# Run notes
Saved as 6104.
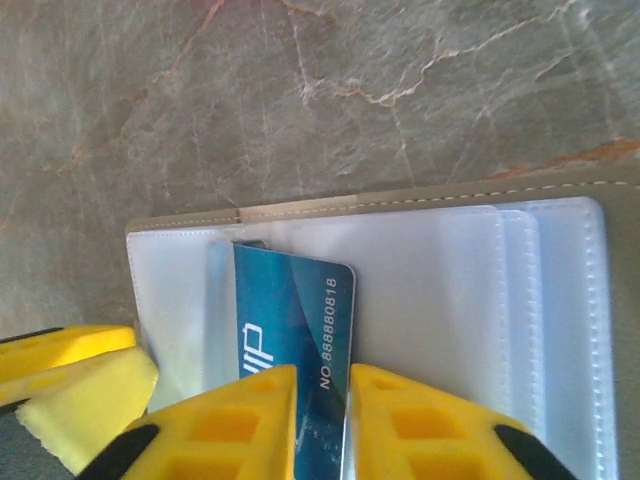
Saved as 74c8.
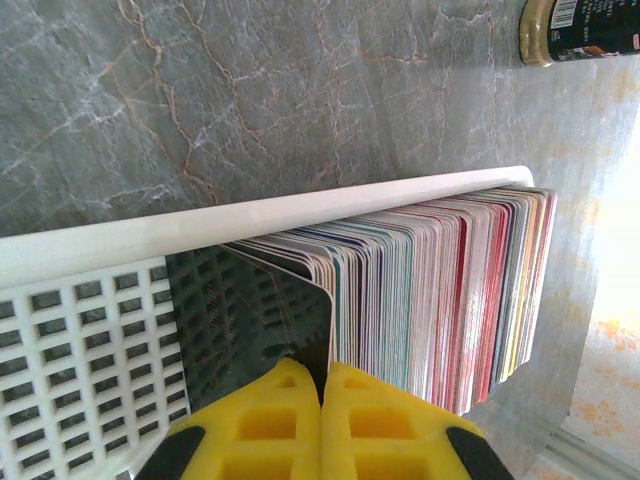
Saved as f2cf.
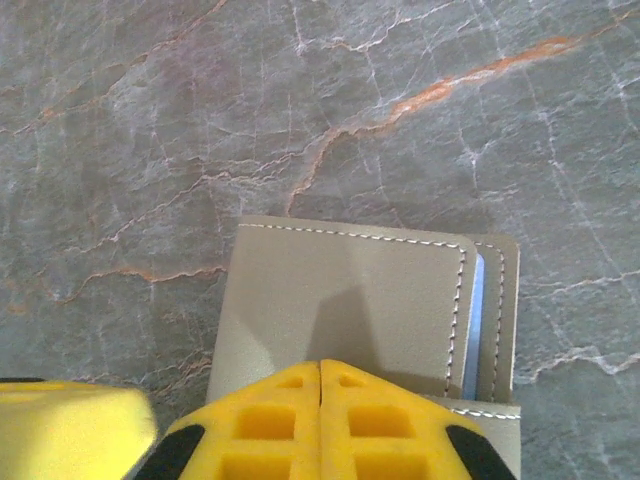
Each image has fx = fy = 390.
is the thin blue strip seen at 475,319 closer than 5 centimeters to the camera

Nope.

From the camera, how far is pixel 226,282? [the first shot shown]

It's about 11.9 centimeters away.

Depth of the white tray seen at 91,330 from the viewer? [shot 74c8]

Looks like 10.5 centimeters.

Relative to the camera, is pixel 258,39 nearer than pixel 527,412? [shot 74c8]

Yep.

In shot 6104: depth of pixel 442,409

Roughly 7.0 centimeters from the viewpoint.

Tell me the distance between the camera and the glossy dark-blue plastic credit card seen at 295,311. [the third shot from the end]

10.0 centimeters from the camera.

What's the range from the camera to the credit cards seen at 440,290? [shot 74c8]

It's 11.7 centimeters away.

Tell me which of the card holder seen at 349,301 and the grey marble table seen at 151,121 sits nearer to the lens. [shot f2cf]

The card holder is closer.

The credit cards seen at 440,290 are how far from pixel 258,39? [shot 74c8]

My estimate is 9.4 centimeters.

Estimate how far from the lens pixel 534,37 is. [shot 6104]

Around 7.4 centimeters.

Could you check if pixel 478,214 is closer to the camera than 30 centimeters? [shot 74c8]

Yep.

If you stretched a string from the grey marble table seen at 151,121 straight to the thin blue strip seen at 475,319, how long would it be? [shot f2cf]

roughly 15.2 centimeters

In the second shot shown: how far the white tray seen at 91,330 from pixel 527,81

Around 25.8 centimeters, point to point.

